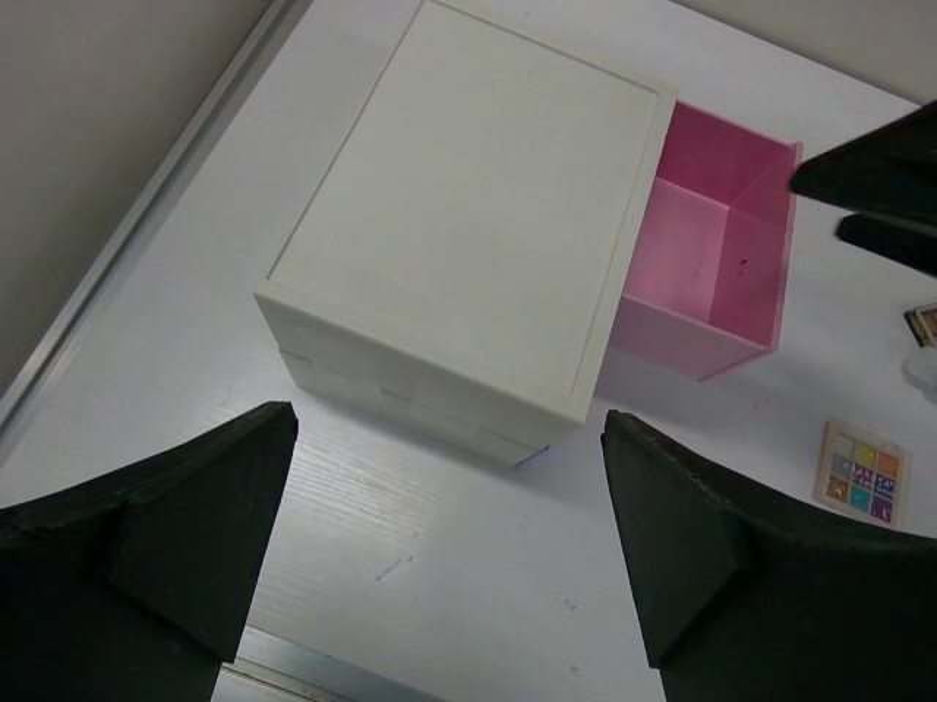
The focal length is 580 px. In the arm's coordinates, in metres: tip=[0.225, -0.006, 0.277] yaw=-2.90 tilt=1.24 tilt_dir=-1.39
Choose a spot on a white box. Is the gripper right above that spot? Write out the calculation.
White box: pixel (441, 291)
Spot straight below the gripper: (395, 513)
Error right in the picture ~ 0.009 m
Error up in the picture ~ 0.091 m
Picture right, in the arm's axes = (cos(yaw), sin(yaw)) = (cos(-2.90), sin(-2.90)) = (-0.971, -0.239)
Picture up, in the arm's axes = (-sin(yaw), cos(yaw)) = (0.239, -0.971)
Move = error right * picture right + error up * picture up = 0.009 * (-0.971, -0.239) + 0.091 * (0.239, -0.971) = (0.013, -0.091) m
New position = tip + move = (0.225, -0.006) + (0.013, -0.091) = (0.238, -0.097) m
Length of the move = sqrt(0.013**2 + (-0.091)**2) = 0.092 m
Lined up (within 0.02 m)? 0.092 >= 0.02, so no
